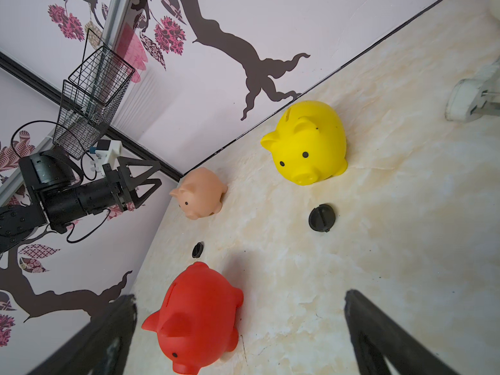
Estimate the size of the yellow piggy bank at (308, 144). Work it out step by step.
True size ≈ 10.5 cm
Edge pixels: (286, 110), (329, 176)
Size in pixels = √((329 − 286)² + (176 − 110)²) = 79 px
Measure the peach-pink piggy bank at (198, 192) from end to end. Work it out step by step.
True size ≈ 11.3 cm
Edge pixels: (183, 178), (218, 212)
Size in pixels = √((218 − 183)² + (212 − 178)²) = 49 px
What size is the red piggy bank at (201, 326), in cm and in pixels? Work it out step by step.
True size ≈ 11.5 cm
Edge pixels: (164, 297), (232, 350)
Size in pixels = √((232 − 164)² + (350 − 297)²) = 86 px
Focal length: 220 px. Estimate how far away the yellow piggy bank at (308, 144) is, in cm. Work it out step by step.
Distance from the camera = focal length × true size ÷ size in pixels = 220 × 10.5 ÷ 79 = 29.2 cm
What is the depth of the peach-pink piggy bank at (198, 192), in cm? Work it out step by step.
Distance from the camera = focal length × true size ÷ size in pixels = 220 × 11.3 ÷ 49 = 50.7 cm
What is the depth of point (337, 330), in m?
0.219
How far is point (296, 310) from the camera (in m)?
0.263
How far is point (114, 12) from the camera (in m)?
0.499
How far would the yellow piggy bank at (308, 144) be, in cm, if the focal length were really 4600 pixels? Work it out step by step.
Distance from the camera = focal length × true size ÷ size in pixels = 4600 × 10.5 ÷ 79 = 611.4 cm
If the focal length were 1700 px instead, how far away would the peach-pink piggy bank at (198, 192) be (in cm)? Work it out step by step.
Distance from the camera = focal length × true size ÷ size in pixels = 1700 × 11.3 ÷ 49 = 392.0 cm
